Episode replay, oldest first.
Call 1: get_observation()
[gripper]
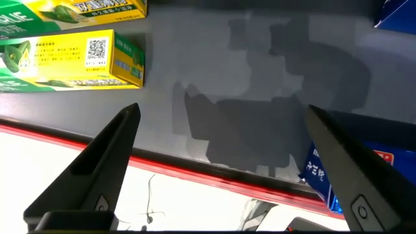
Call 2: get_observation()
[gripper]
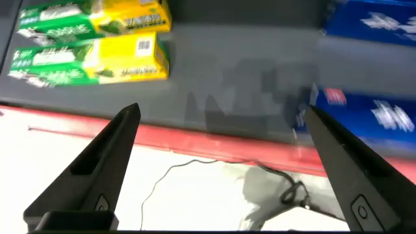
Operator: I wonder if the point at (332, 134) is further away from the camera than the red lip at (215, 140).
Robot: Nope.
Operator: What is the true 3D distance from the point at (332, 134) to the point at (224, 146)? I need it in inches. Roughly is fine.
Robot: ~6 in.
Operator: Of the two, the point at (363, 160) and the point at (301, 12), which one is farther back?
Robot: The point at (301, 12).
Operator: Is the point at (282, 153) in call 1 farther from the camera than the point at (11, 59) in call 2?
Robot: Nope.
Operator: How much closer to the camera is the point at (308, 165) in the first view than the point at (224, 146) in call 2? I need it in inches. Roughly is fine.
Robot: 4 in.
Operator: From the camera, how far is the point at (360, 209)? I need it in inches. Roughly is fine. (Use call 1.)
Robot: ~3 in.
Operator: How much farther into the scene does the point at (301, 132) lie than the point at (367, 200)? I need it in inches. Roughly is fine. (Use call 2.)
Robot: ~6 in.
